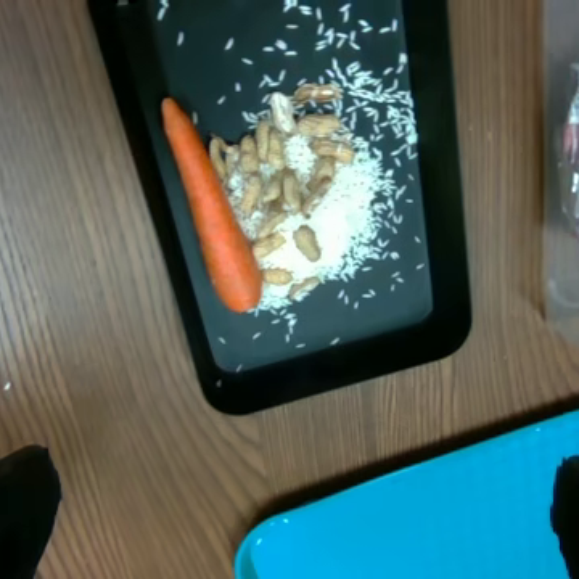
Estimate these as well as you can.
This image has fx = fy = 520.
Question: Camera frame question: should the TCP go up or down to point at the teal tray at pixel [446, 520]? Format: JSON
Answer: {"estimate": "down"}

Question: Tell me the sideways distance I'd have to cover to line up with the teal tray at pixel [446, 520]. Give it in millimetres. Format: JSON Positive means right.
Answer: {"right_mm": 124}

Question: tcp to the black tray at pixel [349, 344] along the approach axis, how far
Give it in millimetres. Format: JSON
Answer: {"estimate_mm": 260}

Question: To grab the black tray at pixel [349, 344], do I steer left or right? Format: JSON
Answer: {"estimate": "right"}

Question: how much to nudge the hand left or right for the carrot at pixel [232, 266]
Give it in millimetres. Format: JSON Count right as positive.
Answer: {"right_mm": -47}

